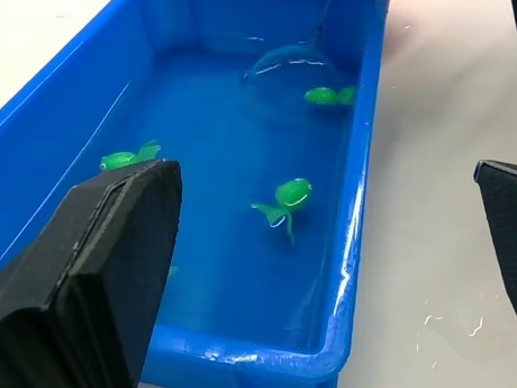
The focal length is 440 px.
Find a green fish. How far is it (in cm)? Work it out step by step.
Pixel: (292, 195)
Edge pixels: (271, 226), (311, 186)
Span in pixels = sqrt((311 - 271)**2 + (226 - 186)**2) = 57 px
Actual span ~ 3.2 cm
Distance from the camera = focal length * actual span / span in pixels = 440 * 3.2 / 57 = 24.7 cm
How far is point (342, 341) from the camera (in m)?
0.15
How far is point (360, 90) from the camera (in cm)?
24.0
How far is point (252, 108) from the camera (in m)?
0.33
